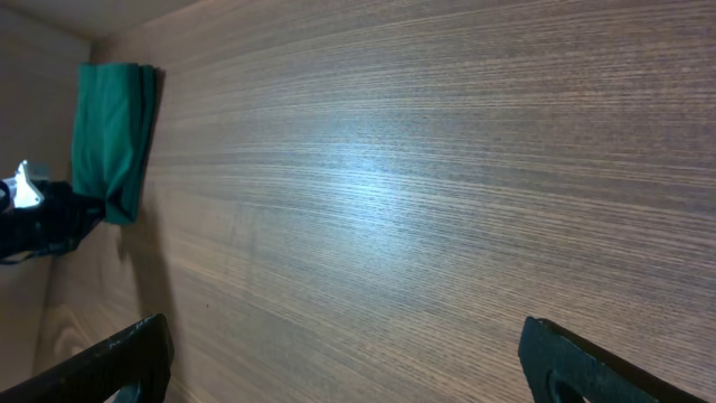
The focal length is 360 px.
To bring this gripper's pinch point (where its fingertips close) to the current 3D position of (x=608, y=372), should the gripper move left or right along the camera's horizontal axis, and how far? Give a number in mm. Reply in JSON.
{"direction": "right", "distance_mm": 46}

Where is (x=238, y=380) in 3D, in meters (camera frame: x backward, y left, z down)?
(-0.384, 0.123, 0.191)

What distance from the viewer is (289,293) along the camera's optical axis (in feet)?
1.165

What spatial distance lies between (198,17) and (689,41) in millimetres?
556

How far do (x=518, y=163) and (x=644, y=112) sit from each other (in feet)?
0.239

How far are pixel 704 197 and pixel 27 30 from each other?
1038 mm

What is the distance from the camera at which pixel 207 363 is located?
418 mm

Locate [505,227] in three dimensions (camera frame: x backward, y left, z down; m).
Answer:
(-0.245, -0.102, 0.019)

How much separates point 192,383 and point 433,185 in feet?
1.233

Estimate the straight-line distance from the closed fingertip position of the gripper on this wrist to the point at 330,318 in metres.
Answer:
0.239

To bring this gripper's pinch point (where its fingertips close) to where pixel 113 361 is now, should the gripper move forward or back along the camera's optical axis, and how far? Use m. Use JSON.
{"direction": "back", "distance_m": 0.024}

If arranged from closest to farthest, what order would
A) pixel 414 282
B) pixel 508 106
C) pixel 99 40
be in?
pixel 508 106
pixel 414 282
pixel 99 40

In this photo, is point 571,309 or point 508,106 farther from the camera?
point 508,106

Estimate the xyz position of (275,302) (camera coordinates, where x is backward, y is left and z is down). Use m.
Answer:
(-0.364, 0.079, 0.103)

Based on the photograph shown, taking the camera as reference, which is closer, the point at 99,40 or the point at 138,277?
the point at 138,277

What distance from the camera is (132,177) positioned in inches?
22.01

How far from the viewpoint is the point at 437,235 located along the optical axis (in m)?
0.272

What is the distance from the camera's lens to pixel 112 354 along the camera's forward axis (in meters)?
0.071

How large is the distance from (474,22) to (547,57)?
0.064 metres

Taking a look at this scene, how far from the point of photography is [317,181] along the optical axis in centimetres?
35.0

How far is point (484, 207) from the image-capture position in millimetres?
254

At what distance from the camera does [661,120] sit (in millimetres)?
202

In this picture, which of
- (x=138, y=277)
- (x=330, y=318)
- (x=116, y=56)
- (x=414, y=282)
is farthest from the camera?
(x=116, y=56)

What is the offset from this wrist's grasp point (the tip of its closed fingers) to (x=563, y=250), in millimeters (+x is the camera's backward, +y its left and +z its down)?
(-129, -130, -4)

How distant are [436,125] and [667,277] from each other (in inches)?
6.68

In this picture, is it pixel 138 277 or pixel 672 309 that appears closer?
pixel 672 309

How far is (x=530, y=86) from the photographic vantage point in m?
0.246
